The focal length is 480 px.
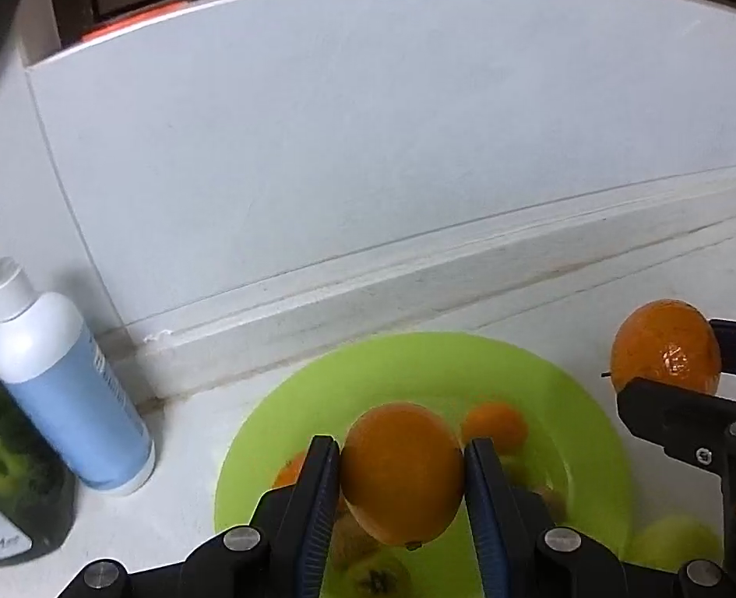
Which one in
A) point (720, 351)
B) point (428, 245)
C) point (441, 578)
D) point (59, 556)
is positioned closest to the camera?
point (720, 351)

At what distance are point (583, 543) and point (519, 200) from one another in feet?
1.059

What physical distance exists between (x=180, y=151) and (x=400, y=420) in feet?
0.730

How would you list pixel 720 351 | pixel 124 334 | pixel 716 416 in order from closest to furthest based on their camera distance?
1. pixel 716 416
2. pixel 720 351
3. pixel 124 334

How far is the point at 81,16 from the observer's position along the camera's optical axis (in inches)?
9.46

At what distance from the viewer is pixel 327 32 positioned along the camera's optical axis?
0.249 m

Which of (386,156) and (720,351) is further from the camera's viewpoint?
(386,156)

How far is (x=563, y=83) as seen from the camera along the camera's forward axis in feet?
1.023

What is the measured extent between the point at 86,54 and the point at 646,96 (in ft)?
1.379

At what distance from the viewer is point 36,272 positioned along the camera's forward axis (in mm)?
259

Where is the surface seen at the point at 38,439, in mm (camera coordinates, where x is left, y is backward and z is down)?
(206, -236, 82)

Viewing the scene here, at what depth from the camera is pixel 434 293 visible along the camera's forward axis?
14.09 inches

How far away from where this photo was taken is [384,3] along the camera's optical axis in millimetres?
249

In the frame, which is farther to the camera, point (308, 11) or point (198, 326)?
point (198, 326)

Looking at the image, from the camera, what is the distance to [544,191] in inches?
14.20

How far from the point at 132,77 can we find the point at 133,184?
0.212ft

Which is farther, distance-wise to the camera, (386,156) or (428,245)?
(428,245)

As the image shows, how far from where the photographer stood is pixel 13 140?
0.701 ft

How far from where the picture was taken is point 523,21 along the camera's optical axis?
0.909 feet

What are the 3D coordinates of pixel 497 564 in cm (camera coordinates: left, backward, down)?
(-2.2, -7.1, 4.6)

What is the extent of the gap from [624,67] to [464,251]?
0.687 ft

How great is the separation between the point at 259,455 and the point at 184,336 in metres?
0.108

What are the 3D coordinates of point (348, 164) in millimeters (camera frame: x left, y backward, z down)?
(13, -300, -87)
